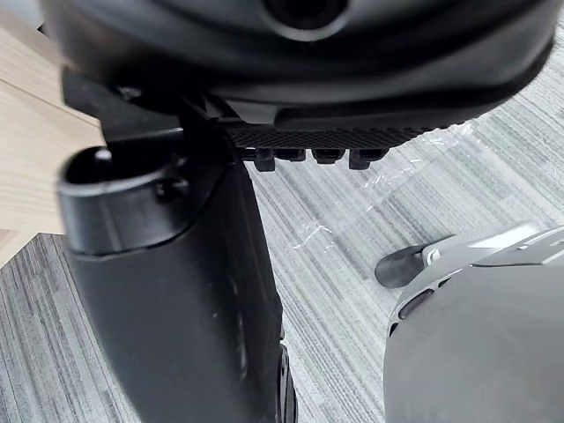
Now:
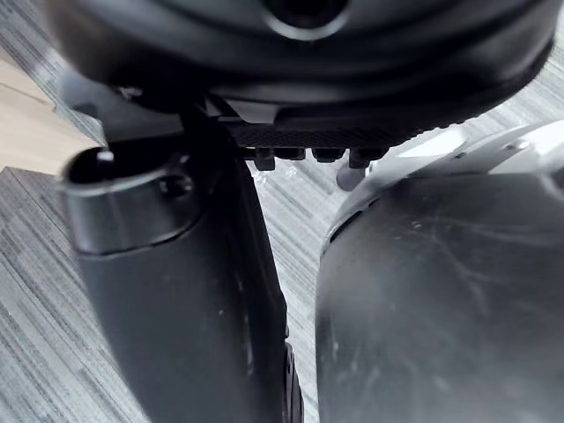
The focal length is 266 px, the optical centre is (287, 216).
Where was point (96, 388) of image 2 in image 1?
[116, 413]
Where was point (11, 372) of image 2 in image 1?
[49, 374]
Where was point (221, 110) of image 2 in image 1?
on the gripper
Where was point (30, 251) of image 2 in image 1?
hidden
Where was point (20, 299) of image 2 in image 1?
[72, 309]
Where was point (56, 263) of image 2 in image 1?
hidden
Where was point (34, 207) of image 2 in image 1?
hidden
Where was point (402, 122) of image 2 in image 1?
on the gripper
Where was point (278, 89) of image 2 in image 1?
on the gripper
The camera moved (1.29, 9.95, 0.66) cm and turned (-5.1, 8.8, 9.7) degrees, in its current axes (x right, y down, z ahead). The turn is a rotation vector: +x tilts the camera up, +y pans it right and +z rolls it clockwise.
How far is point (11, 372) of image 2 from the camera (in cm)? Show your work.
Match in image 1: (49, 374)
Lens distortion: too large to triangulate
Estimated depth ≈ 68.7 cm
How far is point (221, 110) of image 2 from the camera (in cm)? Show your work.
Match in image 1: it moves with the camera, so can't triangulate
Estimated depth ≈ 5.5 cm
